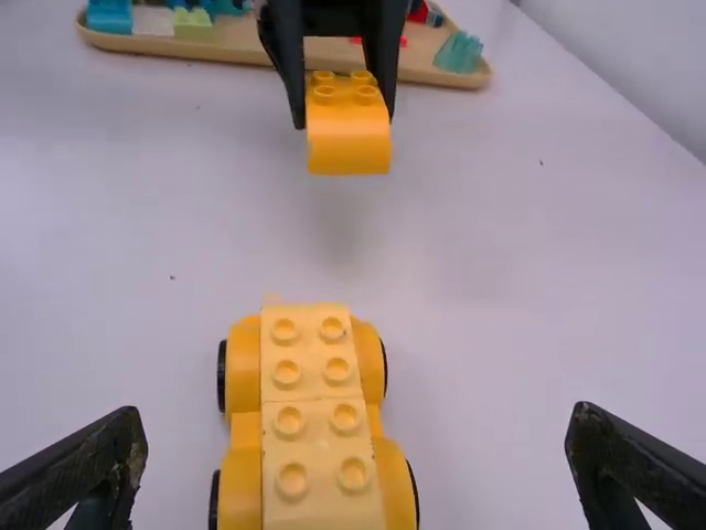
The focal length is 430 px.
Question: which direction does the black wheel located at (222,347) need to be dragged to reach the yellow plastic brick located at (349,138), right or left?
Answer: Right.

Question: In the image, should the black wheel move up or down to reach the yellow plastic brick located at (349,138)?
Answer: Up.

